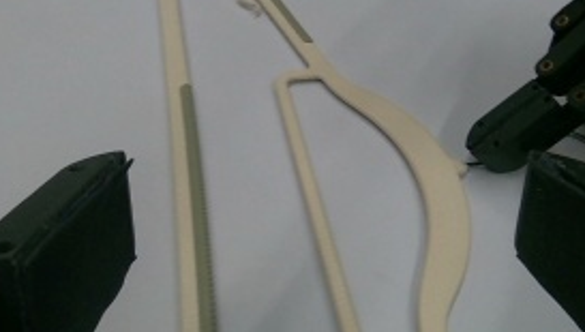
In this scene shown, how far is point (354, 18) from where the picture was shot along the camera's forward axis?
0.957 feet

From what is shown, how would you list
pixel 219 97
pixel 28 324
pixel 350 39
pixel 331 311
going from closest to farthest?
1. pixel 28 324
2. pixel 331 311
3. pixel 219 97
4. pixel 350 39

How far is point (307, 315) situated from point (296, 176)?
0.208 ft

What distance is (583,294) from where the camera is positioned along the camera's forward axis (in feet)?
0.259

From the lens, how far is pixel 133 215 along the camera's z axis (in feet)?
0.631

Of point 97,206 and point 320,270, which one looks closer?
point 97,206

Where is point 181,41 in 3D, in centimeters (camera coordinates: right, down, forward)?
(-6.5, -7.2, 26.6)

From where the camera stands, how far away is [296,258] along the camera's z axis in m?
0.185

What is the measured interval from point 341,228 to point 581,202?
0.122 m

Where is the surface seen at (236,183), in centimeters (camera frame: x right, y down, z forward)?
(-2.5, 0.7, 20.6)

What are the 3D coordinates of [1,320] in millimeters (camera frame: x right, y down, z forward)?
(-40, 21, 63)

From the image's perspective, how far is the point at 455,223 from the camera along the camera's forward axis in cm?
19.8

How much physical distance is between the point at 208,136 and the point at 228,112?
1.8 centimetres

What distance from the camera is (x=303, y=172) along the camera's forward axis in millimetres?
210

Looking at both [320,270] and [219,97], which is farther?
[219,97]

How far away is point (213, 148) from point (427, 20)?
0.168m

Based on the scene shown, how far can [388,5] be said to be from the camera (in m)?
0.303

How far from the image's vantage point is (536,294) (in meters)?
0.183

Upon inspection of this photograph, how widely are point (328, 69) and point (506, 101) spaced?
0.301 feet

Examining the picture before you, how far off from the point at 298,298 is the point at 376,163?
0.076m

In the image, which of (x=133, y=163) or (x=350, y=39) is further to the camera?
(x=350, y=39)

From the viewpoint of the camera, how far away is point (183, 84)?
0.793ft

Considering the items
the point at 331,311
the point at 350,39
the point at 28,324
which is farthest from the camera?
the point at 350,39
